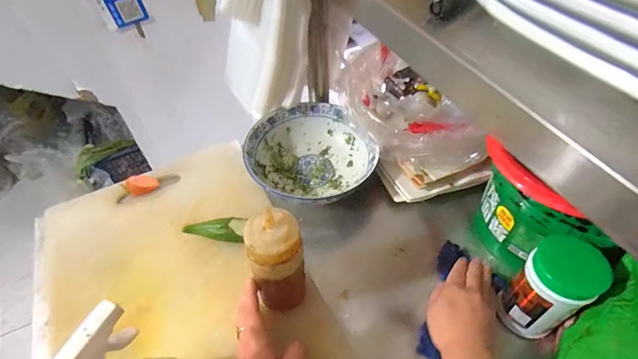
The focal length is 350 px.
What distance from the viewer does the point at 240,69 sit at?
22.41 inches

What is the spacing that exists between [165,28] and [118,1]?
154 millimetres

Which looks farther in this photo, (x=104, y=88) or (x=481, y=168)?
(x=104, y=88)

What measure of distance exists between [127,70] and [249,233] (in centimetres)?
107.3

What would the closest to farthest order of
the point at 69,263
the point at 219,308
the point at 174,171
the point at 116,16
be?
the point at 219,308 → the point at 69,263 → the point at 174,171 → the point at 116,16

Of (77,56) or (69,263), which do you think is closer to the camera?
(69,263)

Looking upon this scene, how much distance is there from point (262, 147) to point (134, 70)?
0.848 m

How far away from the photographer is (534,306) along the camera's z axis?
0.397 m

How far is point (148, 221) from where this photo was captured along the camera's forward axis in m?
0.532

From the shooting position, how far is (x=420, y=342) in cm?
42.2

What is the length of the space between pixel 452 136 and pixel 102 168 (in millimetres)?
1352

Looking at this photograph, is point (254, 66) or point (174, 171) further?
point (174, 171)

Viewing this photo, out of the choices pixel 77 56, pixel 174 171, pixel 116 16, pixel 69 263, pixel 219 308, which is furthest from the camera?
pixel 77 56

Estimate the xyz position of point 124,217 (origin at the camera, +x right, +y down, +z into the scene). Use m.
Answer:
(-0.307, 0.059, 0.546)

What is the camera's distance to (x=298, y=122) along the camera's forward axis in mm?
607

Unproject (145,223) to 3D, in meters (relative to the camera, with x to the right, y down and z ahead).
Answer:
(-0.267, 0.068, 0.532)

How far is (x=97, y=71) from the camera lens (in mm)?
1134

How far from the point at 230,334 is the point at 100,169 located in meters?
1.210

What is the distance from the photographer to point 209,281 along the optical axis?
466 mm

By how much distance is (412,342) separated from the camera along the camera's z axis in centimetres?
42.9

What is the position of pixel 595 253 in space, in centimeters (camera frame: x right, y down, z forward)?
(27.6, 7.4, 34.7)

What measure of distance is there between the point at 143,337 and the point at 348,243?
30.3cm

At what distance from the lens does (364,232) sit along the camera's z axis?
55.8cm
